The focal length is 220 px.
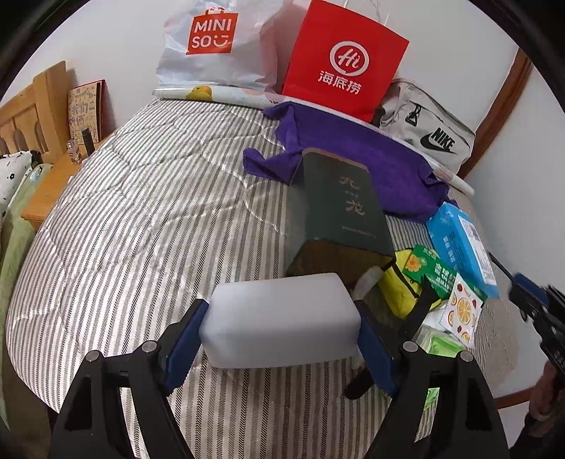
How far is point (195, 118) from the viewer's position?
11.81 inches

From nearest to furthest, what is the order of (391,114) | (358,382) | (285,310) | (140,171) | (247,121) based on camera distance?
(285,310) < (358,382) < (140,171) < (247,121) < (391,114)

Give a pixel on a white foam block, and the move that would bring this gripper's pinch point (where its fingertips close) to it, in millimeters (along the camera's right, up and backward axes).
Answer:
(279,320), offset (0, 0, 34)

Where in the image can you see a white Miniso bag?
(212, 46)

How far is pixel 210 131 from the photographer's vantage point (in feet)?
0.937

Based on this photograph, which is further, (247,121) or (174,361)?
(247,121)

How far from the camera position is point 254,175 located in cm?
25.2

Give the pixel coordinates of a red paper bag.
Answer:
[343,60]

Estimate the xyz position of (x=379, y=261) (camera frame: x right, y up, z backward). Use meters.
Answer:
(0.077, -0.012, -0.153)

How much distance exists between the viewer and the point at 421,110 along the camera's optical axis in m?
0.373

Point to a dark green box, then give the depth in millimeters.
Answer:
(339, 208), 160 millimeters

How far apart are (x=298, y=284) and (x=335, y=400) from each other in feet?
0.358

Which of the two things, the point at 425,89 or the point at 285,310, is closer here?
the point at 285,310

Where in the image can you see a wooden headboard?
(32, 109)

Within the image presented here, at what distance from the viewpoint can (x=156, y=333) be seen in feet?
0.443

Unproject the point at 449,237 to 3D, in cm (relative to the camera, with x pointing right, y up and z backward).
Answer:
(24.5, 1.2, -24.2)

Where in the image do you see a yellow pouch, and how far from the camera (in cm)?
(403, 286), 17.8 cm

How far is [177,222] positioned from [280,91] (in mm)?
400

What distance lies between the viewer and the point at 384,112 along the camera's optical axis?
1.372 ft

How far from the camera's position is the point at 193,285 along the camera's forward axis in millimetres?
164

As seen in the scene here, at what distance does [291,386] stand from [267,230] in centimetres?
14.3

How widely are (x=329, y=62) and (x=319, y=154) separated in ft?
1.047

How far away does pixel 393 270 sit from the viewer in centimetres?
19.6
